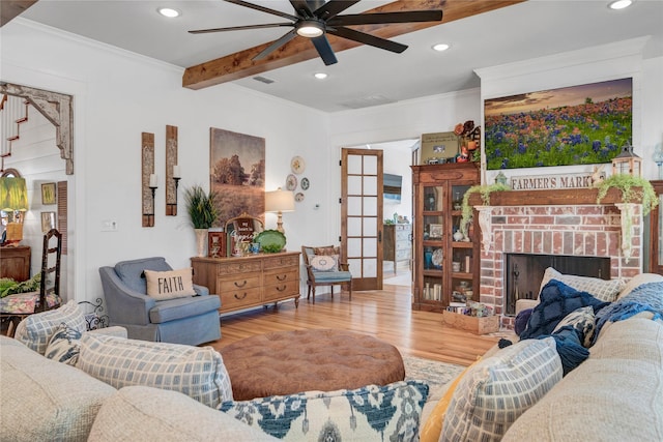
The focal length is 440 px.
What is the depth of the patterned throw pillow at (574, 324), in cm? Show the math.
Opposite edges: (591, 306), (579, 343)
Real span ≈ 16.6 cm
Apparent span = sqrt((591 - 579)^2 + (343 - 306)^2) = 39 px
Depth = focal length * real span / apparent span = 440 * 16.6 / 39 = 187.3 cm
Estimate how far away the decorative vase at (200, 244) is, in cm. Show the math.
Opposite edges: (200, 228), (200, 256)
Real span ≈ 32.3 cm
Apparent span = 256 - 228 = 28 px
Depth = focal length * real span / apparent span = 440 * 32.3 / 28 = 507.6 cm
